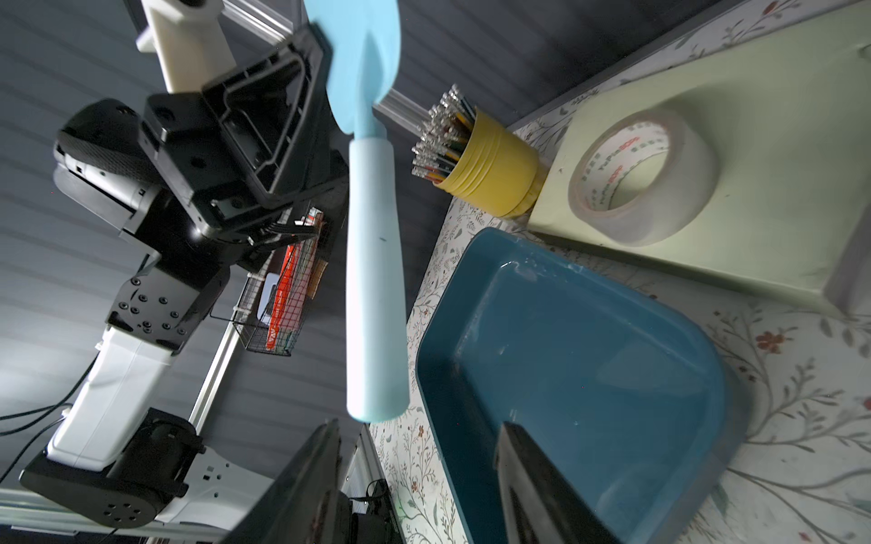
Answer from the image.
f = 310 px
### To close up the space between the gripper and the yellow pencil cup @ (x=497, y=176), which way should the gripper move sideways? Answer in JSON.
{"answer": "right"}

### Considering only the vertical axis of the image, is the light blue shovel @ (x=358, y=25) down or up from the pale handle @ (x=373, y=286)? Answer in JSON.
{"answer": "up"}

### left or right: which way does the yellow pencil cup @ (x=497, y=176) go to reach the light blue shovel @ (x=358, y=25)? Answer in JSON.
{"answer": "left"}

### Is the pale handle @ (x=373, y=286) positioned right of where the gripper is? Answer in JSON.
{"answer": false}

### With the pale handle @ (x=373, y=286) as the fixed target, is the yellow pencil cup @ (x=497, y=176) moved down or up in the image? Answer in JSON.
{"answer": "down"}

